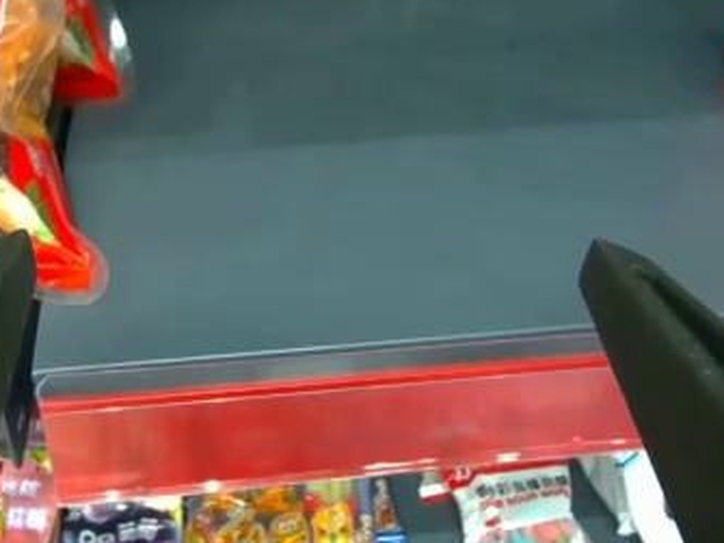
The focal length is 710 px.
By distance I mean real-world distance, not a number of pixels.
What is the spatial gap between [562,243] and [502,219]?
0.025 meters

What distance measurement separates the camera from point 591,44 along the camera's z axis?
39.3 centimetres

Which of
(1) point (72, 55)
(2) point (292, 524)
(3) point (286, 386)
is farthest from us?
(2) point (292, 524)

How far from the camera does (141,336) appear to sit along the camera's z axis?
231 mm

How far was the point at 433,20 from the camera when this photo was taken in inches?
15.71

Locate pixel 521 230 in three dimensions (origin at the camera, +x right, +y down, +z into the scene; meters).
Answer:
(0.061, -0.016, 0.288)

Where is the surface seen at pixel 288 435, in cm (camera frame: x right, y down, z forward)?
(-2.6, 5.6, 23.5)

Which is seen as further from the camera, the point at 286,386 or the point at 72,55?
the point at 72,55

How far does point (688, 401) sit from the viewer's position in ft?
0.339

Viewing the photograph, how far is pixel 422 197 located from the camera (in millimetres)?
296

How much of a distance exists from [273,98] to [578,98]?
147 millimetres

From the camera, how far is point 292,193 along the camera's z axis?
0.954ft

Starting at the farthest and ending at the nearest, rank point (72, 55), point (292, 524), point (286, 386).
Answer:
point (292, 524)
point (72, 55)
point (286, 386)

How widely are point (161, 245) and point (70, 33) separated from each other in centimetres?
12.8

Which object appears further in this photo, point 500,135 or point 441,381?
point 500,135

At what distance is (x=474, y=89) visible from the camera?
356 mm

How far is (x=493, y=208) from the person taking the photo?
0.296m

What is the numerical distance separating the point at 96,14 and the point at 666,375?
31.0cm

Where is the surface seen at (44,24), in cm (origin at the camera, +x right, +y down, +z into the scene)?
(-12.4, -9.6, 25.9)

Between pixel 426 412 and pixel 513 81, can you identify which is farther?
pixel 513 81

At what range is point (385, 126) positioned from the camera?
0.328 metres

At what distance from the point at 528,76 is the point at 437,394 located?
0.198m

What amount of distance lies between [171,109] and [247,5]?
10.8cm
